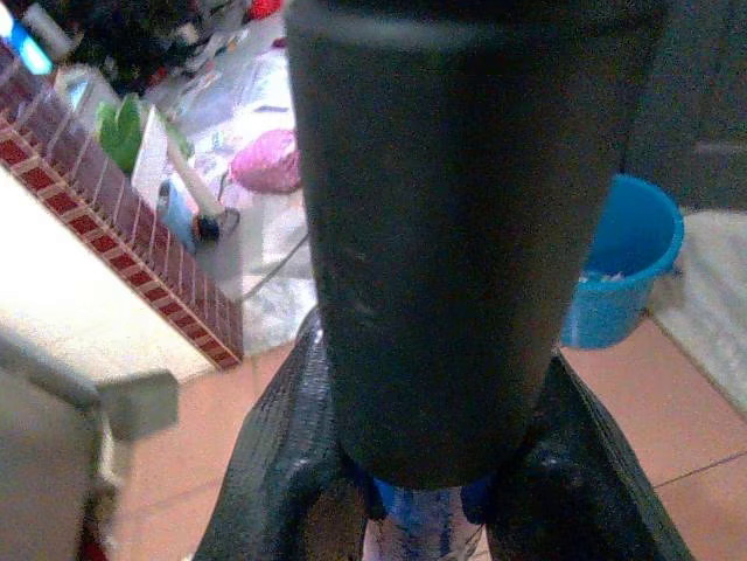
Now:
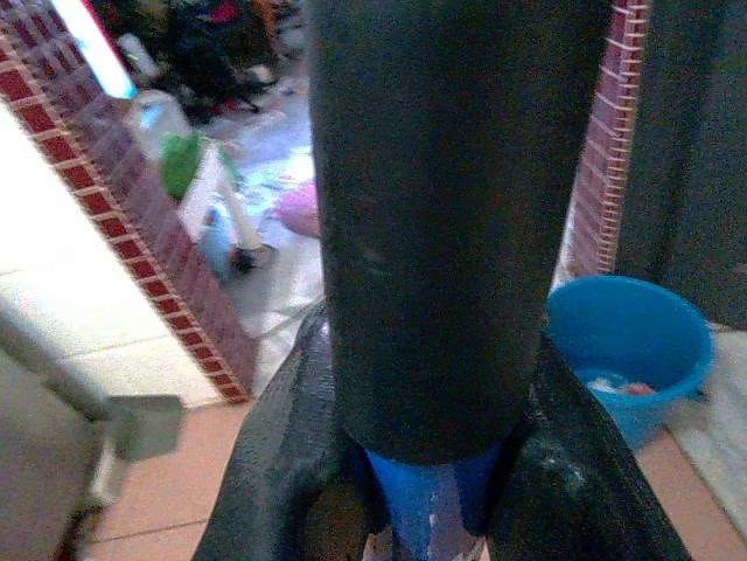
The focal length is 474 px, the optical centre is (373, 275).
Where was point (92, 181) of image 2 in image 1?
[28, 157]
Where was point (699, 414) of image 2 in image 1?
[675, 292]
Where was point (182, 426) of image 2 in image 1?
[178, 399]
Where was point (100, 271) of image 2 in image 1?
[60, 255]
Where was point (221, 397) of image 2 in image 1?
[212, 364]
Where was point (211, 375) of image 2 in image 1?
[199, 345]
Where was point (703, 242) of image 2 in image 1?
[661, 127]
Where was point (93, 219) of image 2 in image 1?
[39, 198]
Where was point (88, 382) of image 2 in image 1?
[72, 373]
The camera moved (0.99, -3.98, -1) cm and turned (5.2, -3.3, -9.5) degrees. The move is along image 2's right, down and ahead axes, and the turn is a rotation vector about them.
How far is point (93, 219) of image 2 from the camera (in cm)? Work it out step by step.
In image 1: (39, 198)
Lens distortion: small
Without the rotation = (39, 198) rotated by (-5.2, 3.3, 9.5) degrees = (95, 195)
Parallax in y = 195 - 219 = -24 px
Pixels from centre = 195 - 275 = -80 px
Depth = (focal length * move down - pixels from centre * move ahead) / parallax = (474 * (-3.98) - (-80) * (-1)) / (-24) = (-1886.52 - 80) / (-24) = -1966.52 / (-24) = 81.9 cm
